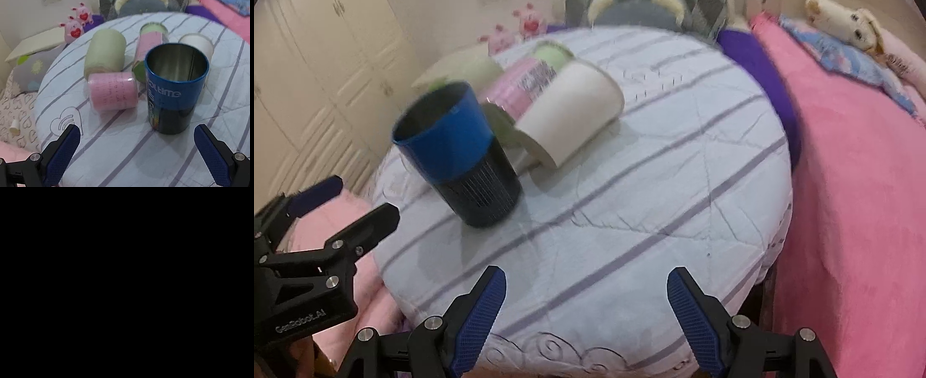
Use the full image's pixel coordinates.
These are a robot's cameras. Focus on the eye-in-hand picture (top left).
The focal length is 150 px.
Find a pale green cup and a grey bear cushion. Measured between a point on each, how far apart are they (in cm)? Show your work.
Pale green cup: pixel (104, 54), depth ≈ 25.1 cm
Grey bear cushion: pixel (144, 2), depth ≈ 84.6 cm
Offset in the image plane ≈ 47.6 cm
Depth offset = 84.6 - 25.1 = 59.5 cm
Total distance = √(offset in the image plane² + depth offset²) = √(47.6² + 59.5²) = 76.2 cm
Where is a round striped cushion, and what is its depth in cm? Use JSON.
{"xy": [236, 94], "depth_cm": 21.7}
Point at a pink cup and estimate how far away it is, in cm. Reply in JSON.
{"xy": [113, 90], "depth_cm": 20.3}
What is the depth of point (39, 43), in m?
1.115
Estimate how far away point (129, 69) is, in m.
0.302
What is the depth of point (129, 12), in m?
0.873
